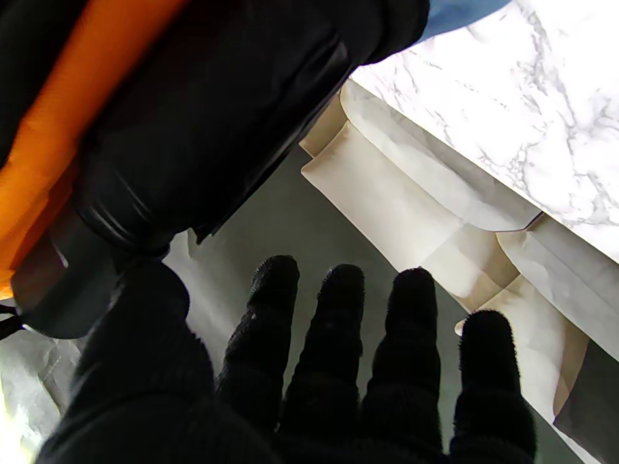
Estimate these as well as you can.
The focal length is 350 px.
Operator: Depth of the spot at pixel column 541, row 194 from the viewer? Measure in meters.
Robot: 0.376 meters
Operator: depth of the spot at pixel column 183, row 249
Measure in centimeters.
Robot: 73.4 centimeters
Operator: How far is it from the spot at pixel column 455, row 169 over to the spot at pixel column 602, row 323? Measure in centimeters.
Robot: 33.9 centimeters
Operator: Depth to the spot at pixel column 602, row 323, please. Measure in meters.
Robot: 0.557 meters
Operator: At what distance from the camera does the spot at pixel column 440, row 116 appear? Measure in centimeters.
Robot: 40.4 centimeters
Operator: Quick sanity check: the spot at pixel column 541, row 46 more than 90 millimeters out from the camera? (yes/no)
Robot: yes
